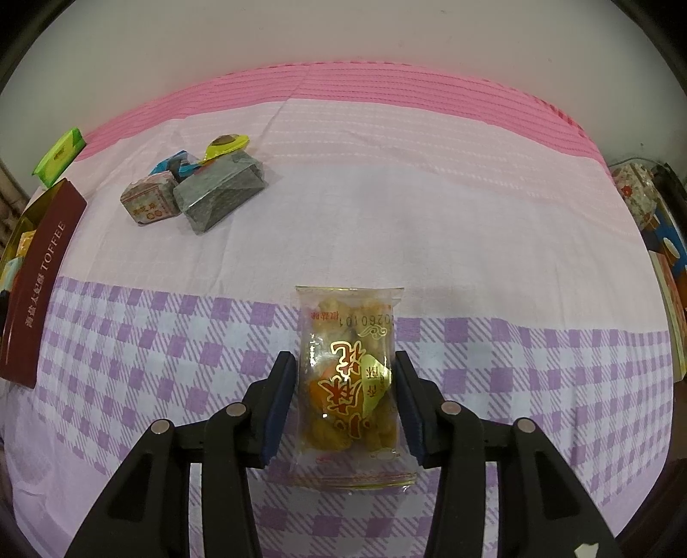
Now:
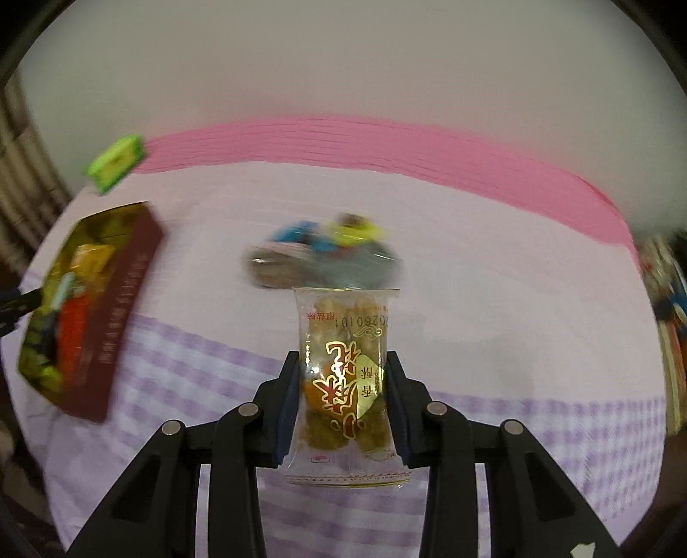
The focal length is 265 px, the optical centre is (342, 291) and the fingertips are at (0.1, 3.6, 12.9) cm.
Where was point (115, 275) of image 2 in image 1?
[37, 245]
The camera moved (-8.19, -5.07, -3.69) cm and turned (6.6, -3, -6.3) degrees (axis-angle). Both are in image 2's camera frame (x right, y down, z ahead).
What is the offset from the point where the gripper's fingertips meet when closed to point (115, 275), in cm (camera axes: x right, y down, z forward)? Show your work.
Same point in image 1: (37, 245)
Lens distortion: too large to triangulate
Estimated depth ≈ 17.6 cm
Right of the camera ≈ -20.9 cm
Down from the camera ≈ -1.5 cm
Offset = (right, down, depth) - fingertips = (-20.9, -1.5, 17.6) - (0.1, 3.6, 12.9) = (-21.0, -5.1, 4.7) cm
If I closed now, would that point be between the fingertips? no
